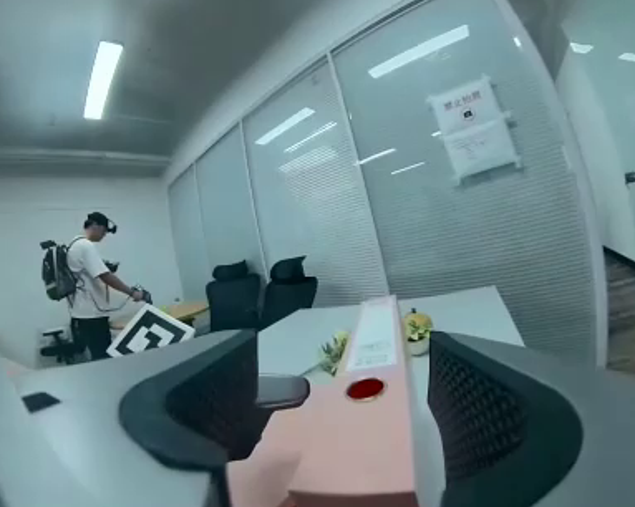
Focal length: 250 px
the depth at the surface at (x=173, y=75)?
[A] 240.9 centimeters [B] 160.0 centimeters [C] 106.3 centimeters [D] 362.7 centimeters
[A] 240.9 centimeters
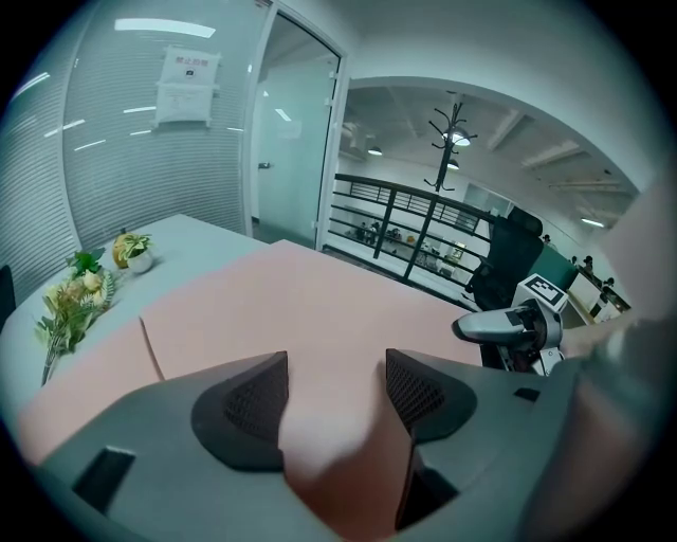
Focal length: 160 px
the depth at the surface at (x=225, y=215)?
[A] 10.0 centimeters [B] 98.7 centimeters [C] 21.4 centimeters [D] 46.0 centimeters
[B] 98.7 centimeters
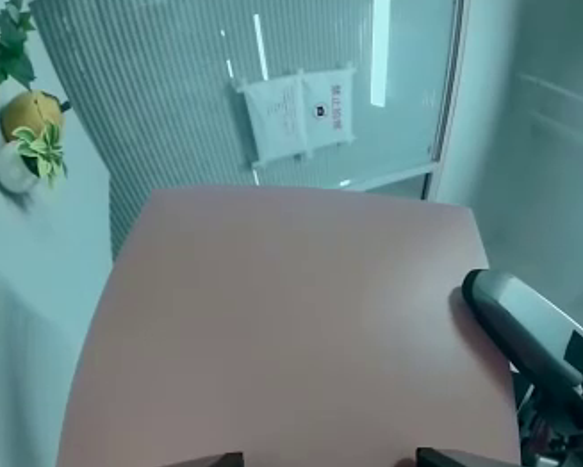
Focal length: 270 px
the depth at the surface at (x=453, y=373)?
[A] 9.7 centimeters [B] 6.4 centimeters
[A] 9.7 centimeters
